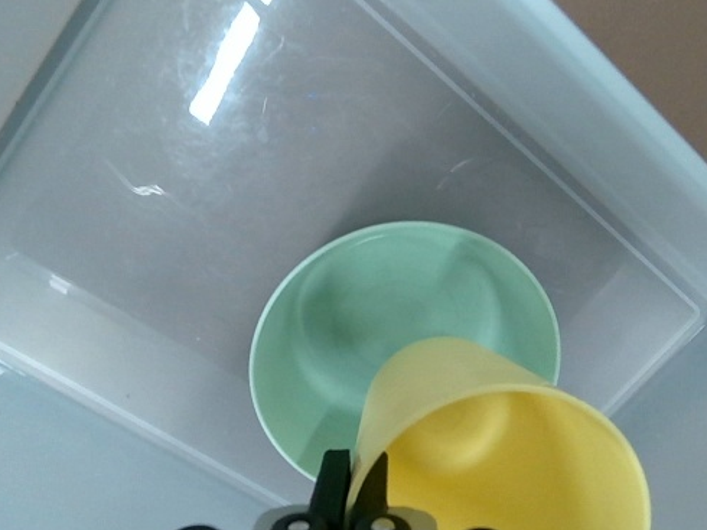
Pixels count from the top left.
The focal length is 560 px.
What depth would a depth sensor at the camera report for the point at (306, 392)? Measure in cm. A rough figure will do. Leave out the unit.
Answer: 24
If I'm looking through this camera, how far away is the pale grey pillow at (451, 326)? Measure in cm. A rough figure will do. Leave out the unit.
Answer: not in frame
How much is the distance from the bowl at (371, 308) to the point at (319, 354)? Measure in cm. A rough figure will do. Leave out the unit.
Answer: 3
